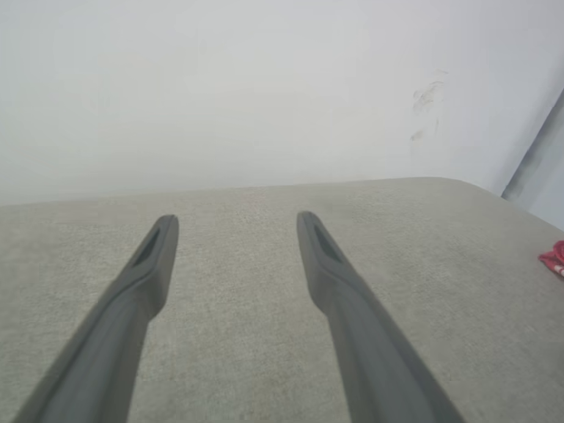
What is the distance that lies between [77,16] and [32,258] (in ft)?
1.116

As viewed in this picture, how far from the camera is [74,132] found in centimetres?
43.2

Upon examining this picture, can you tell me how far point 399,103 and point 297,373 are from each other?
0.645m

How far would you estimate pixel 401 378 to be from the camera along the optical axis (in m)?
0.060

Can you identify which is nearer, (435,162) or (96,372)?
(96,372)

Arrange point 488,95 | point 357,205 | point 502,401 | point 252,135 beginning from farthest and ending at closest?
point 488,95, point 252,135, point 357,205, point 502,401

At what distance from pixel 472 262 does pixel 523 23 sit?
72.6cm

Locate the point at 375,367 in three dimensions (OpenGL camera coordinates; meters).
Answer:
(0.019, -0.031, -0.063)

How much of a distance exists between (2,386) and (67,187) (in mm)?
401

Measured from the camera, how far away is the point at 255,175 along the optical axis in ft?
2.011

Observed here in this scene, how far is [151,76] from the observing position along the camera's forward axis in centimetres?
44.0

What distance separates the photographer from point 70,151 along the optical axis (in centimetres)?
44.2

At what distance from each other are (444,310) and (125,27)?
51.6cm

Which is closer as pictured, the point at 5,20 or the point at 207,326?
the point at 207,326

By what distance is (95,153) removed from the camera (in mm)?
460

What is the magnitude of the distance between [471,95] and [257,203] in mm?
687

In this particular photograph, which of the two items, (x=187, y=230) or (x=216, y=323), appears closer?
(x=216, y=323)

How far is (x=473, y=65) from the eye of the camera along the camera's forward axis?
0.713 metres

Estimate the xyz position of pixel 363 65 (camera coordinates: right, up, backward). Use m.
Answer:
(0.160, 0.287, -0.592)

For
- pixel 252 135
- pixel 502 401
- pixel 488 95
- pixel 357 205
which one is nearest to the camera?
pixel 502 401

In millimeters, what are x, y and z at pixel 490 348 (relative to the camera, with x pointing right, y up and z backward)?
(158, -104, -241)

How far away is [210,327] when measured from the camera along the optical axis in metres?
0.208

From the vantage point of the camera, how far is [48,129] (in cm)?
41.4
